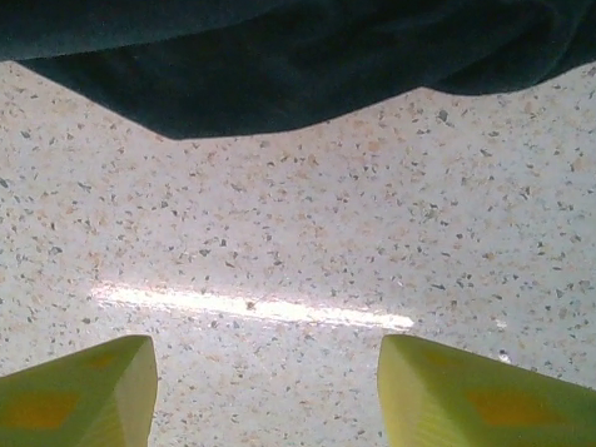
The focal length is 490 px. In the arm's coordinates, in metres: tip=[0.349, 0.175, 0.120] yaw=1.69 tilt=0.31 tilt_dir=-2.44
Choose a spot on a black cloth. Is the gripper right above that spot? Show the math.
Black cloth: pixel (210, 3)
Where the gripper would land: (310, 209)
Error right in the picture ≈ -0.029 m
Error up in the picture ≈ 0.075 m
Picture right, in the arm's axes = (cos(yaw), sin(yaw)) = (cos(1.69), sin(1.69)) = (-0.119, 0.993)
Picture up, in the arm's axes = (-sin(yaw), cos(yaw)) = (-0.993, -0.119)
Move = error right · picture right + error up · picture up = -0.029 · (-0.119, 0.993) + 0.075 · (-0.993, -0.119) = (-0.071, -0.038) m
New position = tip + move = (0.349, 0.175) + (-0.071, -0.038) = (0.278, 0.137) m
Distance to move = √((-0.071)² + (-0.038)²) = 0.081 m
Lined up (within 0.02 m)? 0.081 ≥ 0.02, so no
